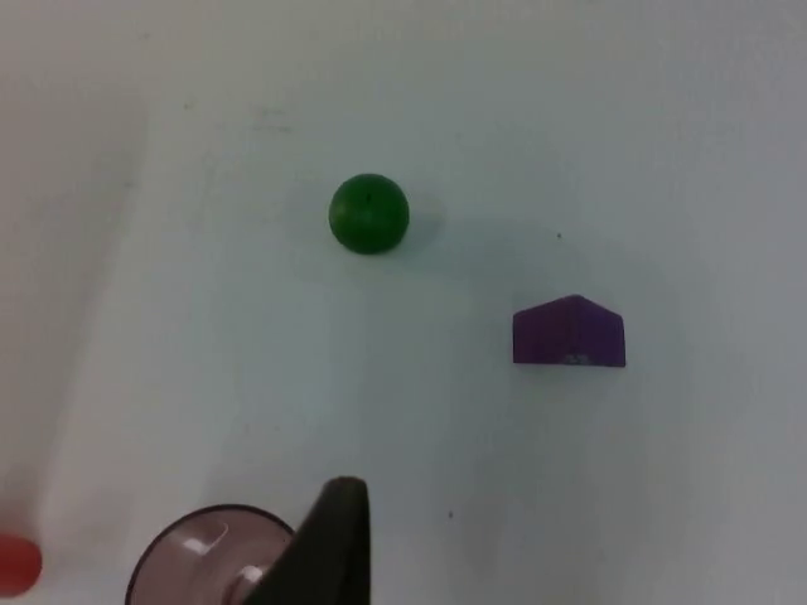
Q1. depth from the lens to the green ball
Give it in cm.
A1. 41.0 cm.

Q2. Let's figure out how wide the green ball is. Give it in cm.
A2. 4.4 cm.

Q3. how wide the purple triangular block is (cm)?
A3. 3.5 cm.

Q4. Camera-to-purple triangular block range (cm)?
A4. 38.6 cm.

